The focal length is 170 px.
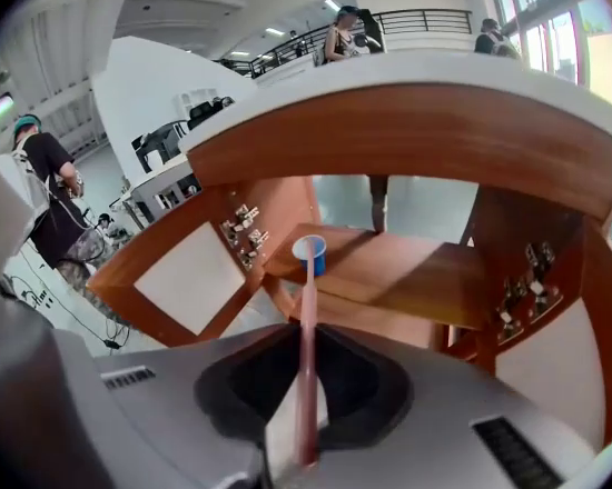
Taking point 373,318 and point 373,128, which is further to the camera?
point 373,318

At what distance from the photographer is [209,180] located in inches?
9.97

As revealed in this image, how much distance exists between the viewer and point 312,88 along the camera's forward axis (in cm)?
10.6

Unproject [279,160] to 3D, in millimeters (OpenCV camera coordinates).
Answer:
(-28, -89, 164)

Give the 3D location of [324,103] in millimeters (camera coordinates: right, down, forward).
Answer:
(14, -113, 110)

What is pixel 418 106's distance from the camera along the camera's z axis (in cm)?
8.0

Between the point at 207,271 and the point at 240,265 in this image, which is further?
the point at 240,265

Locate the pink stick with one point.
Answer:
(306, 322)

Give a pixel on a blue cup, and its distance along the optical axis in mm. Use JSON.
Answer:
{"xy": [319, 261], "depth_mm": 366}

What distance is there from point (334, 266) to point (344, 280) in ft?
0.16

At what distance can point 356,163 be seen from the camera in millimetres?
129

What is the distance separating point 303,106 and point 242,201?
27.3 centimetres

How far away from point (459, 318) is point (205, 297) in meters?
0.49

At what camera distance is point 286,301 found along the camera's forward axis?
60.6 centimetres

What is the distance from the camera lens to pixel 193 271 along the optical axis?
28.0 centimetres

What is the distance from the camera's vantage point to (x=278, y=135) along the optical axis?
146mm

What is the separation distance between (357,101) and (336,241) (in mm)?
381

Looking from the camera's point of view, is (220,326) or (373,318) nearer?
(220,326)

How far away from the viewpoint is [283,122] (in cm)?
13.6
